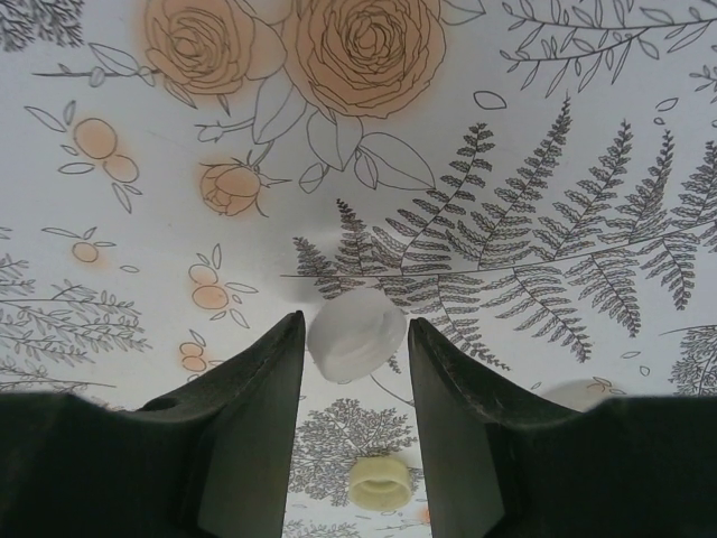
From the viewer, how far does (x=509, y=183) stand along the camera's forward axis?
0.129 metres

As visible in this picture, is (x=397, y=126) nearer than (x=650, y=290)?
Yes

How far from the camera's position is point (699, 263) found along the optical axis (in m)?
0.143

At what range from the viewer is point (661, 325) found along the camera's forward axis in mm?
159

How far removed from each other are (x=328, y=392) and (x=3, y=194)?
0.132 meters

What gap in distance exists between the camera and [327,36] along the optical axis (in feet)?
0.354

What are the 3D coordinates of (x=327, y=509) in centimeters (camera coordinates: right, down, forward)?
(-1.8, 13.4, 24.2)

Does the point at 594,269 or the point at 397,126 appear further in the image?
the point at 594,269

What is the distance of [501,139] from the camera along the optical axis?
4.78 inches

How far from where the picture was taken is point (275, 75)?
0.372 ft

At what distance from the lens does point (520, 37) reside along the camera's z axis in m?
0.107

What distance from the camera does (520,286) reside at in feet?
0.493

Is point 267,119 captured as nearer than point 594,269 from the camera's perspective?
Yes

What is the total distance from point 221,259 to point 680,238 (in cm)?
14.8

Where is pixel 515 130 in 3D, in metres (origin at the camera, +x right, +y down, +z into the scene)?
(0.042, -0.037, 0.120)

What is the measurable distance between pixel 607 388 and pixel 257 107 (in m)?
0.170

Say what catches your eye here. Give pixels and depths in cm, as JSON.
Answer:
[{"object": "white cap", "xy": [356, 332], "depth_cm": 15.2}, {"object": "pale yellowish cap", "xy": [379, 481], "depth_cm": 21.5}]

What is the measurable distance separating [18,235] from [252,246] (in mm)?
78
